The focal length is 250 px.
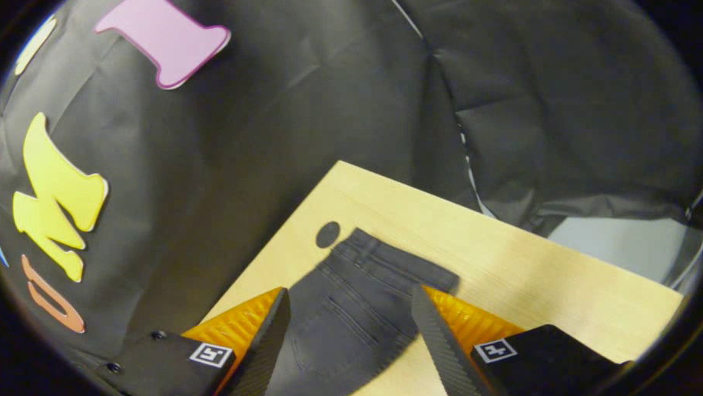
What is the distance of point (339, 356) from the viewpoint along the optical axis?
0.234 meters

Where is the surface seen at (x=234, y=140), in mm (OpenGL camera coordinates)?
(-221, 123, -415)

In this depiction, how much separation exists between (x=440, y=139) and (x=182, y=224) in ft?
2.285

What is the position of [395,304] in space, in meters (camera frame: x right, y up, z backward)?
(0.048, -0.133, -0.244)

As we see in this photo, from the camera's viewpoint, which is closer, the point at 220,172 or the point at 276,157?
the point at 220,172

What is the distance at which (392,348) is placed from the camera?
0.209 metres

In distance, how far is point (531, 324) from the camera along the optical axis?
0.474ft

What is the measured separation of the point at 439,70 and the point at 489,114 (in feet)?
0.711

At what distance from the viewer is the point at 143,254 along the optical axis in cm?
35.2

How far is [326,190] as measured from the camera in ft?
1.630

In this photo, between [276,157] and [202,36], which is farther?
[276,157]

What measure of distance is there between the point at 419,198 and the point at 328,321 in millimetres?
224

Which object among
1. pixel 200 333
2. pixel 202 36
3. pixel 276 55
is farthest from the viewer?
pixel 276 55

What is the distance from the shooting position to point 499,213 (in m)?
0.863

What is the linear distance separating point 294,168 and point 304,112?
13.7cm

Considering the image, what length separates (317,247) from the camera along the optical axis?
39.8 centimetres

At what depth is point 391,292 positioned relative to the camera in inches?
10.13

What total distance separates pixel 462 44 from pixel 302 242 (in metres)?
0.644

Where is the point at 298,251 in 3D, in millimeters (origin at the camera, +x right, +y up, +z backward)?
(-94, -109, -421)

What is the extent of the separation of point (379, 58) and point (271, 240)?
0.519 m

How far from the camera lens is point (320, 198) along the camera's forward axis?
48.8 centimetres

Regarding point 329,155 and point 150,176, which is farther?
point 329,155

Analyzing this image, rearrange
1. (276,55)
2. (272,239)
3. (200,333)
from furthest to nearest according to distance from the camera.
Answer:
(272,239) → (276,55) → (200,333)
